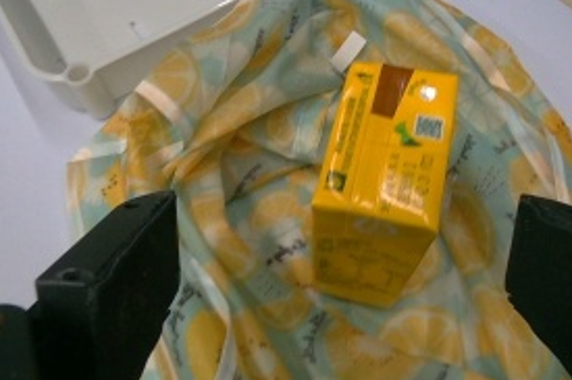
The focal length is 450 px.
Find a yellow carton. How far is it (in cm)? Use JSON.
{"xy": [383, 171], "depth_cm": 14.7}
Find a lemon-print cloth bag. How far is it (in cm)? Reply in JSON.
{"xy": [279, 358], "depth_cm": 19.3}
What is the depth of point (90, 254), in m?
0.071
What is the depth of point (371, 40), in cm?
25.7
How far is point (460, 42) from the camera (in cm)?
25.7
